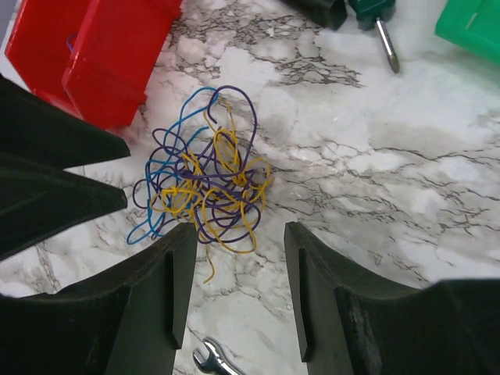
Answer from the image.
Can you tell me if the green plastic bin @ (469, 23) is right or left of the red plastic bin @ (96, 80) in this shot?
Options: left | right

right

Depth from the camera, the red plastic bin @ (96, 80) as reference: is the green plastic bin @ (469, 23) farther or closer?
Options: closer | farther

closer

